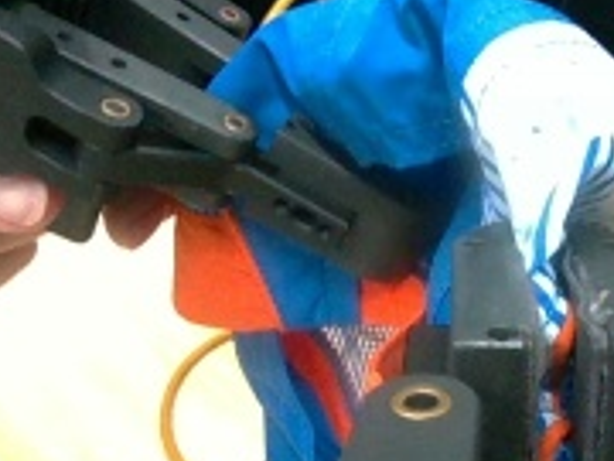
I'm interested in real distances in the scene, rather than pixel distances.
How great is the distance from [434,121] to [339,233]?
0.032m

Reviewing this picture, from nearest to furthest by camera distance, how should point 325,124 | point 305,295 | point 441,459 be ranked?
1. point 441,459
2. point 325,124
3. point 305,295

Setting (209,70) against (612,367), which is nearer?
(612,367)

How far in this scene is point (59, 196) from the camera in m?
0.151

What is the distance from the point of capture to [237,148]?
0.488 feet

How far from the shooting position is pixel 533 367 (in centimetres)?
7.4

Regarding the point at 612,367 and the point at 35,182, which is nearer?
the point at 612,367

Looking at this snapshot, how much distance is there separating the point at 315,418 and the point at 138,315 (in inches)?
13.34

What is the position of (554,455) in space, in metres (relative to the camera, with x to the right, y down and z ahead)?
(0.030, 0.027, 0.085)

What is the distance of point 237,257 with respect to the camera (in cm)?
17.5

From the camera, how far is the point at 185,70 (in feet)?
0.590

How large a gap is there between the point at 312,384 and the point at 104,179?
0.070 meters

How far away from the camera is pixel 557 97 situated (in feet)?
0.354

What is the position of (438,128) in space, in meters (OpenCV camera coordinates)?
(0.025, -0.019, 0.137)

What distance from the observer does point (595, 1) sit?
4.748ft

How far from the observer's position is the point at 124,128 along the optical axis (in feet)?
0.458

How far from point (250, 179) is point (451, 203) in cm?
4.1

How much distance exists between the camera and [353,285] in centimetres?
17.0

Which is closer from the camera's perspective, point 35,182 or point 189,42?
point 35,182

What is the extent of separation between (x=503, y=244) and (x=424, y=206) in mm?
59

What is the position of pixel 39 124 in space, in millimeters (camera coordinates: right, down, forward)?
(-46, -19, 144)

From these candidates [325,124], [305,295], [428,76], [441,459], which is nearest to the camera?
[441,459]

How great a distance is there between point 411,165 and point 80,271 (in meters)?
0.429
